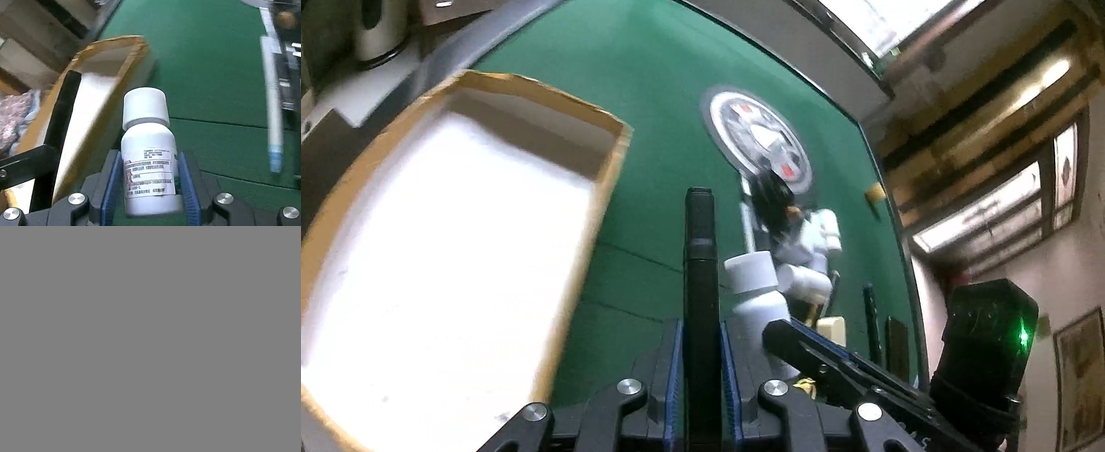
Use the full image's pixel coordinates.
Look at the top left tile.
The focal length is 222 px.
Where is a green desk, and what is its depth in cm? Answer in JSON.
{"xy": [198, 57], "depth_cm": 26.6}
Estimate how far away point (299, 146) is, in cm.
14.9
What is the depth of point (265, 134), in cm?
17.3
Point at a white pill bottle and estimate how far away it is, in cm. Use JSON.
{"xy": [148, 154], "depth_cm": 11.6}
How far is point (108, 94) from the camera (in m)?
0.25
